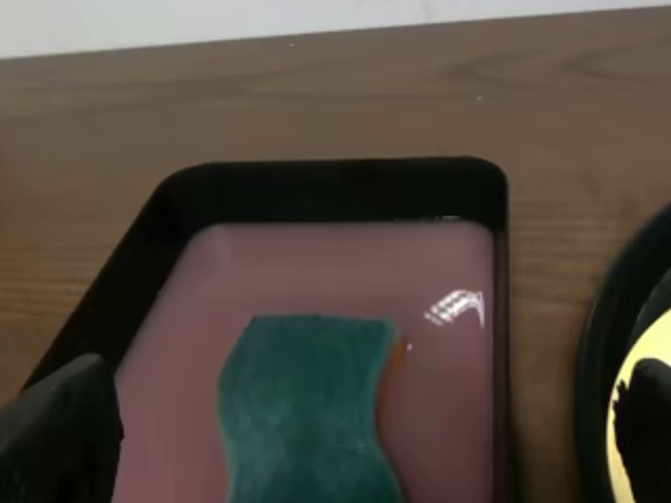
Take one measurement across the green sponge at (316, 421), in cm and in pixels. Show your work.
Actual size ~ 5.9 cm
Endpoints: (219, 421), (374, 421)
Size in pixels = 374 - 219 = 155 px
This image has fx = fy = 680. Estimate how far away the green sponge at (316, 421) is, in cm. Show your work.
Depth = focal length * actual size / size in pixels = 680 * 5.9 / 155 = 25.9 cm
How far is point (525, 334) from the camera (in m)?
0.30
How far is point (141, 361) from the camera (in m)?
0.32
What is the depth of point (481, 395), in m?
0.28
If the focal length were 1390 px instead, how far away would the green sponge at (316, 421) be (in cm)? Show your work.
Depth = focal length * actual size / size in pixels = 1390 * 5.9 / 155 = 52.9 cm
